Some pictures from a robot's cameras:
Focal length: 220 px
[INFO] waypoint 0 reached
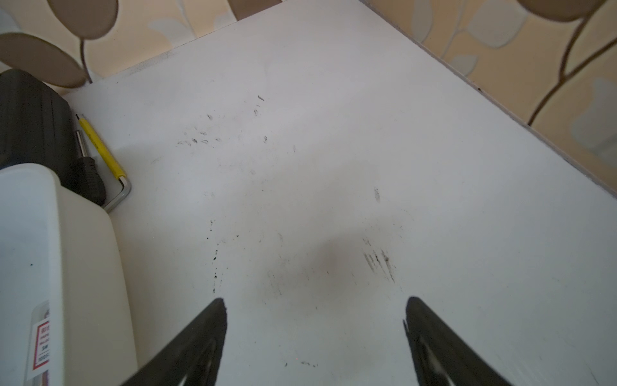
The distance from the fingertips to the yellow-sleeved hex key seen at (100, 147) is thirty-four centimetres.
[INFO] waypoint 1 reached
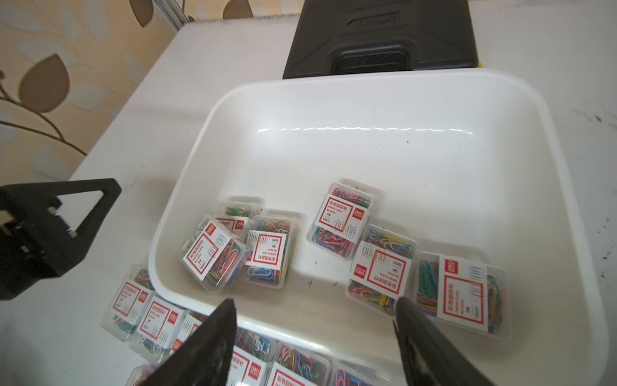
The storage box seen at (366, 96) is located twenty-three centimetres from the end effector's fingertips.
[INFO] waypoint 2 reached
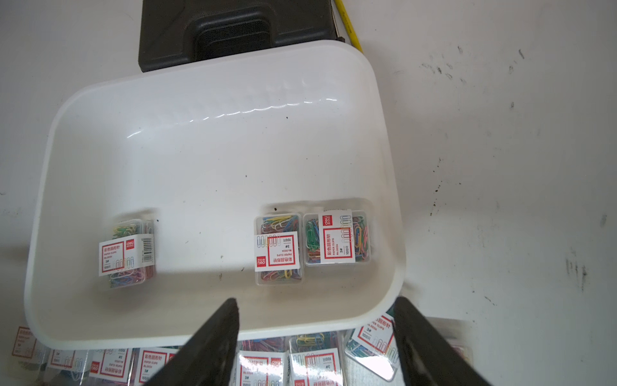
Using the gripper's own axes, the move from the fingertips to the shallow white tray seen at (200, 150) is fifteen centimetres to the left, zero centimetres up and twenty-one centimetres forward.
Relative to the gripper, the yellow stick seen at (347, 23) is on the right.
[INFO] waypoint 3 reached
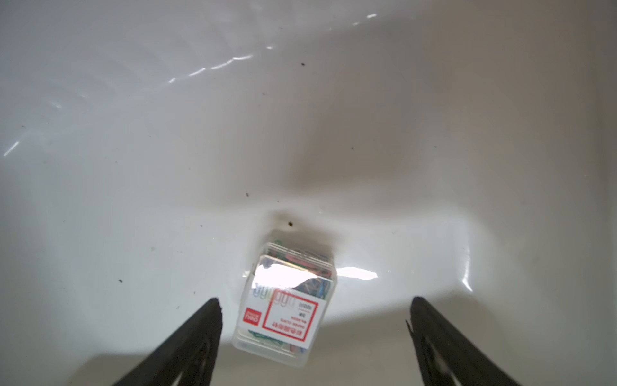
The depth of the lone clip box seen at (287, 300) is fourteen centimetres.
